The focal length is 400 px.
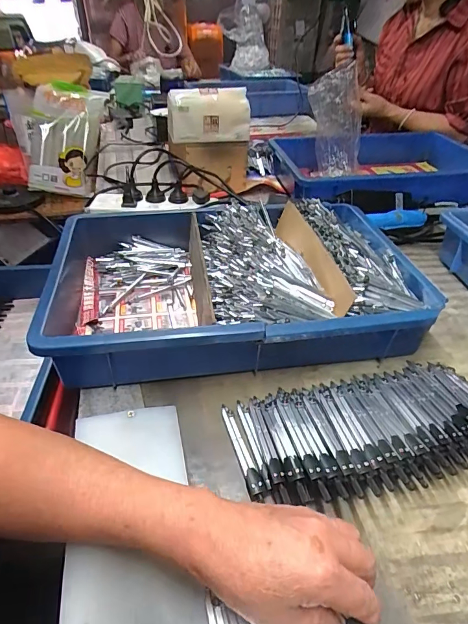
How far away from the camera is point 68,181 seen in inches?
37.75

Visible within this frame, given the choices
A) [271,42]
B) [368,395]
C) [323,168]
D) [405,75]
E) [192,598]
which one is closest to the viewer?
[192,598]

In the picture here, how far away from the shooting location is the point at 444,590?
11.15 inches

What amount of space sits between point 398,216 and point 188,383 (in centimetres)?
47.8

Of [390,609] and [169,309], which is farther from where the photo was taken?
[169,309]

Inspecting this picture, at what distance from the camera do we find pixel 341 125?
78.3 cm

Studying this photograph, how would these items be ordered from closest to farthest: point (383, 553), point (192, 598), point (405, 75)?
point (192, 598) → point (383, 553) → point (405, 75)

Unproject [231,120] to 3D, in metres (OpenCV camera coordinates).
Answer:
(-0.005, -0.353, 0.736)

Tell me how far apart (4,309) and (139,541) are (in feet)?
2.100

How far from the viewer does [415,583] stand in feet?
0.939

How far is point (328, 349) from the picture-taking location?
42.6 centimetres

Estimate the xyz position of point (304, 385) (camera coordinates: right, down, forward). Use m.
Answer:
(0.075, 0.078, 0.425)

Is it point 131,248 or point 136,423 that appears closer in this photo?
point 136,423

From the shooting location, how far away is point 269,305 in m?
0.413

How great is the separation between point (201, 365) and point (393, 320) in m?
0.200

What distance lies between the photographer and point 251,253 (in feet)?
1.552

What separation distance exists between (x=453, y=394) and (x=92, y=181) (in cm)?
89.1

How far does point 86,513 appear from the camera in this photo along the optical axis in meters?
0.247

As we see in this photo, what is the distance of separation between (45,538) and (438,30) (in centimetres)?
121.5

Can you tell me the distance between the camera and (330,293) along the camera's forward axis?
451 millimetres

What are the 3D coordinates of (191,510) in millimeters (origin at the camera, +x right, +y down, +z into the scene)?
(-26, 122, 245)

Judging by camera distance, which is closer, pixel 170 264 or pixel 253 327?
pixel 253 327

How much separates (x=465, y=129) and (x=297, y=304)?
885 millimetres
